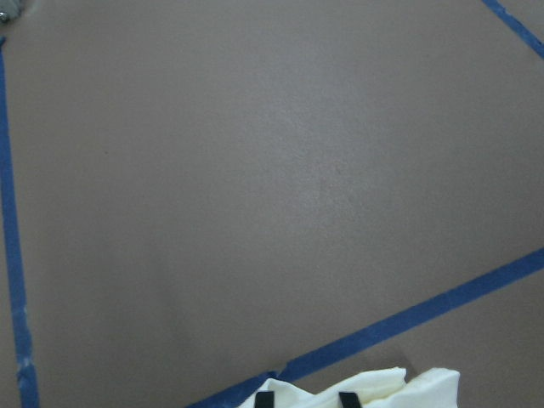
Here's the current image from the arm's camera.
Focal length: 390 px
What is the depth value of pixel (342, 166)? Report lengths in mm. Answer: Around 262 mm
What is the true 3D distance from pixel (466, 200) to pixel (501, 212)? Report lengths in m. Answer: Around 0.021 m
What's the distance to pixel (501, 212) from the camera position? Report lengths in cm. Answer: Around 23.6 cm
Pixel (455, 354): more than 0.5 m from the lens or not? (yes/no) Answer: No
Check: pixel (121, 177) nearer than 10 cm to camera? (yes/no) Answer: No
